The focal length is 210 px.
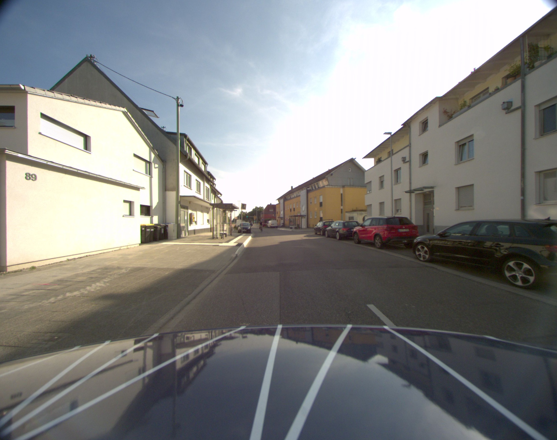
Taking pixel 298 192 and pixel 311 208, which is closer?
pixel 311 208

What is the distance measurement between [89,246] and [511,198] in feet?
58.9

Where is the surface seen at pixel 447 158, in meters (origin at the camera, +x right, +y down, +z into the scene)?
(10.66, -3.86, 12.92)

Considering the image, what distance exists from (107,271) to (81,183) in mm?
3726

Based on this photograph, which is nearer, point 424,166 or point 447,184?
point 447,184

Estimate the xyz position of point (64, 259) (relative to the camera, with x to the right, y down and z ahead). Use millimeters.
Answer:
(-7126, 1314, 6936)

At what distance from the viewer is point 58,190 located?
6.80 meters

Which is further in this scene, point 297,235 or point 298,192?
point 298,192

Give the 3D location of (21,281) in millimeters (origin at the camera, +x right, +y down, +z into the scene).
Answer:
(-6506, 1560, 5274)

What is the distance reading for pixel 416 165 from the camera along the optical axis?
15865 millimetres

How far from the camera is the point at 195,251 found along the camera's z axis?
33.1 feet

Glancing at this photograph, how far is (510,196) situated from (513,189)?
319 mm

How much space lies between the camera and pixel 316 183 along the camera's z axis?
41.7 m

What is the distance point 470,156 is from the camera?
459 inches

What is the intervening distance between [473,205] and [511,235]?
8994 mm

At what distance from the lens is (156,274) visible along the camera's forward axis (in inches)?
249

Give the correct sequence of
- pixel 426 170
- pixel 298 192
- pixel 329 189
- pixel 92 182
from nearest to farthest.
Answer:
pixel 92 182, pixel 426 170, pixel 329 189, pixel 298 192

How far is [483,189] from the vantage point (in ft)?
34.6

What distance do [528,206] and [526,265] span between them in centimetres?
722

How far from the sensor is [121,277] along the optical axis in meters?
5.83

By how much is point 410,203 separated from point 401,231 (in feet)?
30.0

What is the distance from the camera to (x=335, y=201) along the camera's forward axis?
36768 millimetres

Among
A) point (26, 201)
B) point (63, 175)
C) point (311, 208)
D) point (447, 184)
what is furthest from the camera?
point (311, 208)
